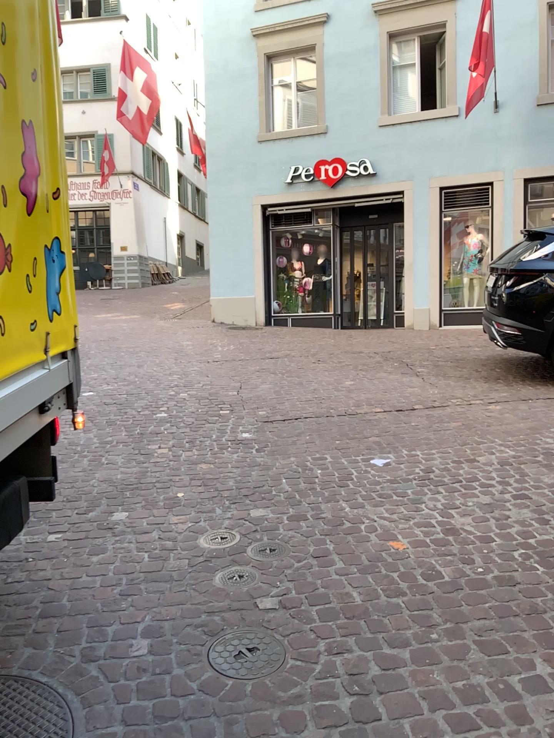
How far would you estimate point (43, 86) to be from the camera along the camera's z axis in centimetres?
232

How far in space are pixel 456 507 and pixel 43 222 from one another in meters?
2.50

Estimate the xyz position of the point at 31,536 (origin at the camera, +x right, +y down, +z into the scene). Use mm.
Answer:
(-1234, 849, 3092)

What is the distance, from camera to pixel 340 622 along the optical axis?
7.65 feet

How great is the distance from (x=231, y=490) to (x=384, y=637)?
165cm

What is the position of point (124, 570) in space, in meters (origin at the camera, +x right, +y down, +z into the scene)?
(-0.68, 0.91, 2.74)

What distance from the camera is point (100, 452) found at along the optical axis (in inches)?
174

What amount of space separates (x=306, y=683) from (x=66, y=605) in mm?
1049

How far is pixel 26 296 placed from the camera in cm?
213

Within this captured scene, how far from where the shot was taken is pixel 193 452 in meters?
4.45

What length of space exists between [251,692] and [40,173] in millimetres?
1944

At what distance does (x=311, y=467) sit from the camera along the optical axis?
411 centimetres

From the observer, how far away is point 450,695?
1933mm

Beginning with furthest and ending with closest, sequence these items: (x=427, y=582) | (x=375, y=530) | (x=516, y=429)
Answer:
(x=516, y=429) → (x=375, y=530) → (x=427, y=582)

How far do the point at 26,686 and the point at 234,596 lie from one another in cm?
83

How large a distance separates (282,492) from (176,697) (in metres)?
1.79

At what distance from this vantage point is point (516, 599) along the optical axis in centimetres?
247

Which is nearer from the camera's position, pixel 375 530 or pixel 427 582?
pixel 427 582

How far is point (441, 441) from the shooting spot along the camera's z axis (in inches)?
178

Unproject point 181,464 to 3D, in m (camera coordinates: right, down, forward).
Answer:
(-0.66, 0.66, 4.20)

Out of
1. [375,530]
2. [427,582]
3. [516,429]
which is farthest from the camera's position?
[516,429]
